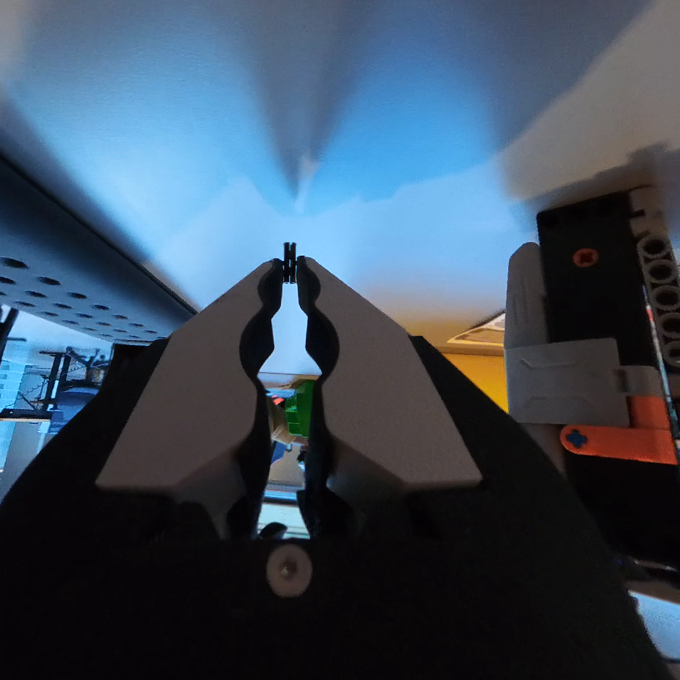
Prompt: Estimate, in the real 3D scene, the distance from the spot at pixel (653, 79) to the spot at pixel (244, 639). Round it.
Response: 13 cm

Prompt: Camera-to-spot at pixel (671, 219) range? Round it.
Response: 15 cm

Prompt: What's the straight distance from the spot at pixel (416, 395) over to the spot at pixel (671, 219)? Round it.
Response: 13 cm

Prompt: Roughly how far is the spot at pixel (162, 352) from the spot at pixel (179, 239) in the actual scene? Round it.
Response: 10 cm

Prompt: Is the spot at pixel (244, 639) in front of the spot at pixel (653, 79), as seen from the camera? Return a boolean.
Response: true

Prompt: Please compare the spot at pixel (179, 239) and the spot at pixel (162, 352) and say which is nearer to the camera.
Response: the spot at pixel (162, 352)

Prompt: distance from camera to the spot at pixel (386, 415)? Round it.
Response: 8 cm

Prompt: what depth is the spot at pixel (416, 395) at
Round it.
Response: 8 cm

